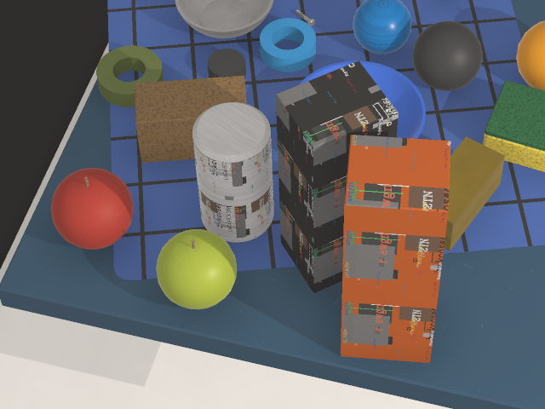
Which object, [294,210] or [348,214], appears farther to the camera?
[294,210]

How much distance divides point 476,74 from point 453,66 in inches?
1.42

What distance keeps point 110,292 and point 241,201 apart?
0.466ft

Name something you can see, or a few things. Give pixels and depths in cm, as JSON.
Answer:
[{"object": "box", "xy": [393, 245], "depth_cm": 106.3}]

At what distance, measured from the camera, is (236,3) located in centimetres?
144.8

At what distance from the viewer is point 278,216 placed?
128.8cm

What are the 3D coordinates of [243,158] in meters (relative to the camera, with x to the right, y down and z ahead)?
(-0.024, -0.038, 1.176)

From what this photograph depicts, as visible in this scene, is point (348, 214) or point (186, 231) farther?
point (186, 231)

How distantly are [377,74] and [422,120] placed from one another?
0.249ft

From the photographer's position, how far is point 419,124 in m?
1.310

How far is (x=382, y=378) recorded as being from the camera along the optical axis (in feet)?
3.899

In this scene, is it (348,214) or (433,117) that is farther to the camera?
(433,117)

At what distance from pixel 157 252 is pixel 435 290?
0.282m

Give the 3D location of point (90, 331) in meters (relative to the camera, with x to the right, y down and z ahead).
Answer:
(-0.256, 0.178, 2.001)

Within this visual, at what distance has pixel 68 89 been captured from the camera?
219.8 centimetres

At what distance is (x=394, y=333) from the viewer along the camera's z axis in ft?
3.804

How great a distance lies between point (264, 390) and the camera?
6.351 feet

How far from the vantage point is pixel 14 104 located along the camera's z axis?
6.535ft
